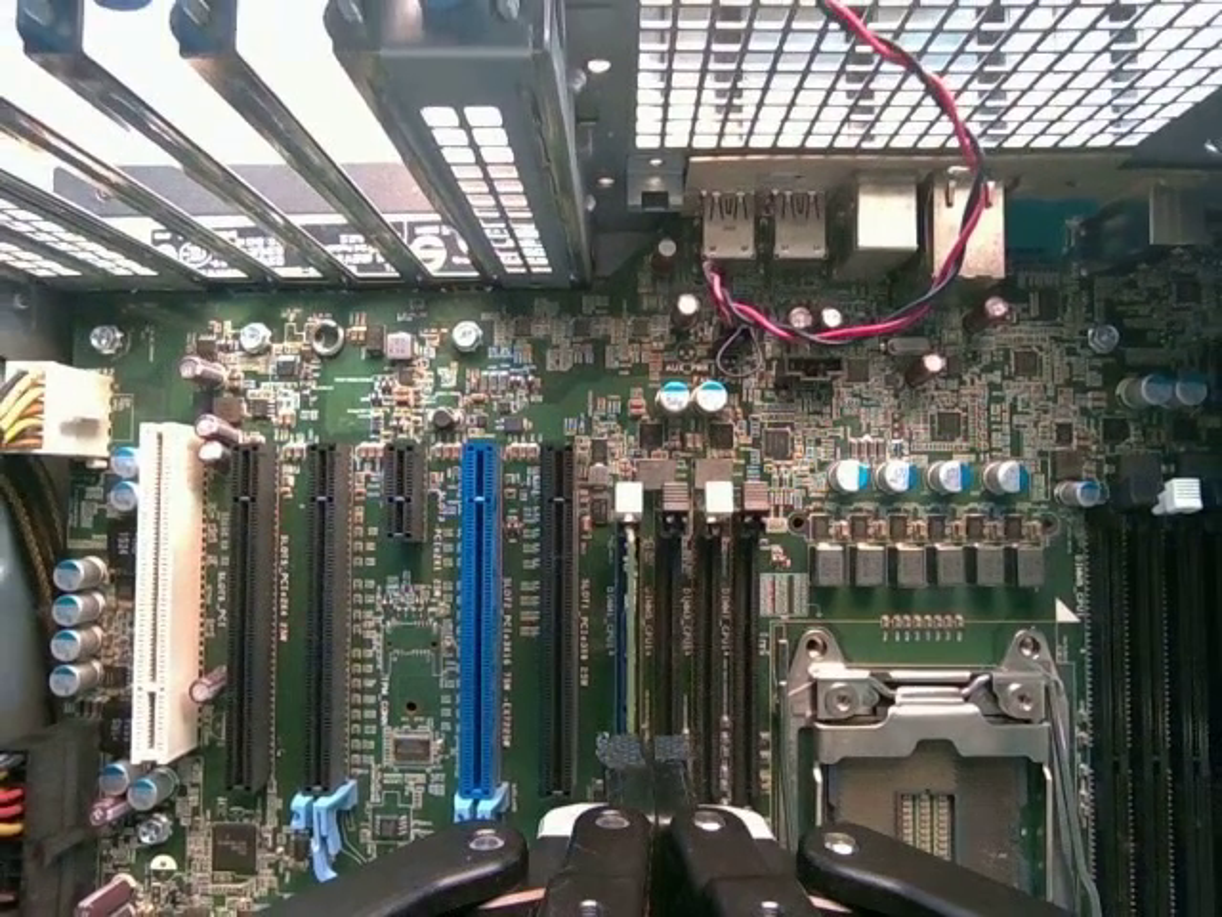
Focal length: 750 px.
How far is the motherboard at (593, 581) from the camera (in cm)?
20.3
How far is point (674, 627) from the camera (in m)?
0.20
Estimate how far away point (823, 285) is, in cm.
20.2
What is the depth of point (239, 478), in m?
0.20
